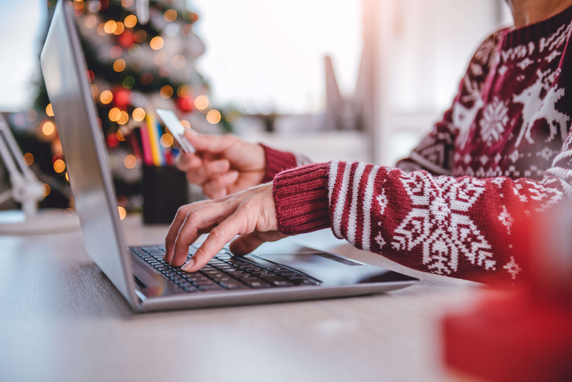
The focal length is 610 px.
In the real scene, the pencil holder near (163, 193) and the ribbed cuff near (302, 199) are separated by 20.3 inches, point to point.
From the lens, the pencil holder near (163, 193) is about 41.9 inches away.
The distance from the camera to the ribbed cuff near (302, 199) comes out to 23.8 inches.
Taking the laptop keyboard near (222, 273) as the reference, the white credit card near (176, 129) is farther away by 14.1 inches.
Looking at the spot at (321, 175) and the spot at (244, 172), the camera sits closer to the spot at (321, 175).
Comparing how far the spot at (484, 156) and the spot at (213, 304) are from the camera, the nearer is the spot at (213, 304).
